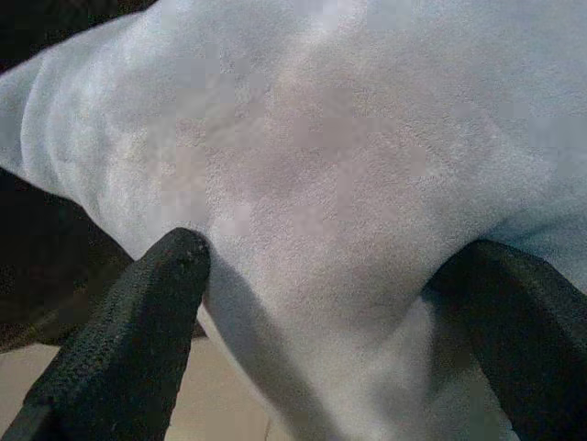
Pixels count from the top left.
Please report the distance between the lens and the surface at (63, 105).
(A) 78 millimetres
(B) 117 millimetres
(B) 117 millimetres
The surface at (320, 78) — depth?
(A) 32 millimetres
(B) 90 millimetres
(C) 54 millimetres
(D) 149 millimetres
(B) 90 millimetres
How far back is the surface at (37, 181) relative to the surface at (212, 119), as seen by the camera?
32 millimetres
